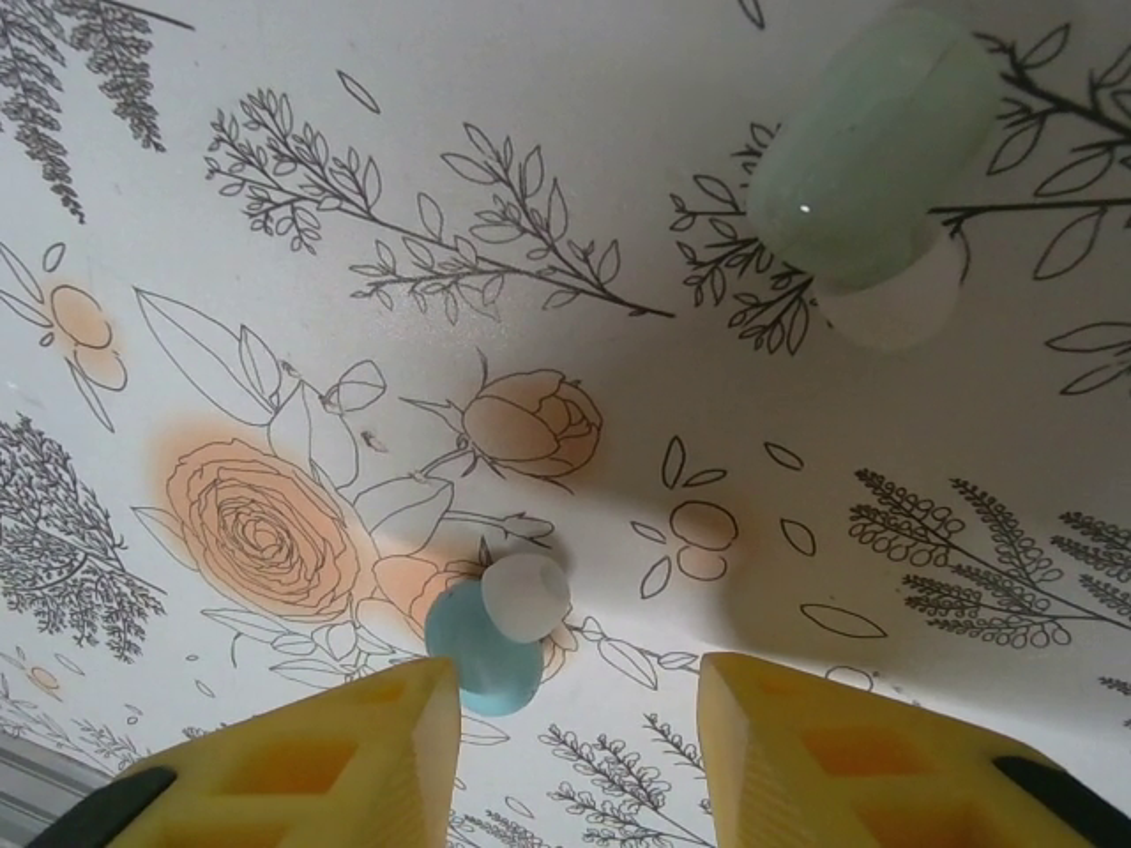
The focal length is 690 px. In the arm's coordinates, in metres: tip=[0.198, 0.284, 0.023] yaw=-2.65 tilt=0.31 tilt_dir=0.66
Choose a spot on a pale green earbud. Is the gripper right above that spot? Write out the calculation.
Pale green earbud: at (866, 151)
Going straight down, the gripper lands at: (603, 619)
Offset right in the image ≈ 0.026 m
Offset up in the image ≈ 0.068 m
Image right, in the arm's axes = (cos(yaw), sin(yaw)) = (cos(-2.65), sin(-2.65)) = (-0.882, -0.472)
Image up, in the arm's axes = (-sin(yaw), cos(yaw)) = (0.472, -0.882)
Move = offset right × image right + offset up × image up = 0.026 × (-0.882, -0.472) + 0.068 × (0.472, -0.882) = (0.009, -0.072) m
New position = tip + move = (0.198, 0.284) + (0.009, -0.072) = (0.207, 0.212) m
Distance to move = √(0.009² + (-0.072)²) = 0.073 m
Lined up (within 0.02 m)? 0.073 ≥ 0.02, so no
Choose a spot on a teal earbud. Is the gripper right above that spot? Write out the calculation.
Teal earbud: at (481, 651)
Going straight down, the gripper lands at: (603, 619)
Offset right in the image ≈ -0.016 m
Offset up in the image ≈ -0.003 m
Image right, in the arm's axes = (cos(yaw), sin(yaw)) = (cos(-2.65), sin(-2.65)) = (-0.882, -0.472)
Image up, in the arm's axes = (-sin(yaw), cos(yaw)) = (0.472, -0.882)
Move = offset right × image right + offset up × image up = -0.016 × (-0.882, -0.472) + (-0.003) × (0.472, -0.882) = (0.013, 0.010) m
New position = tip + move = (0.198, 0.284) + (0.013, 0.010) = (0.211, 0.294) m
Distance to move = √(0.013² + 0.010²) = 0.016 m
Lined up (within 0.02 m)? 0.016 < 0.02, so yes
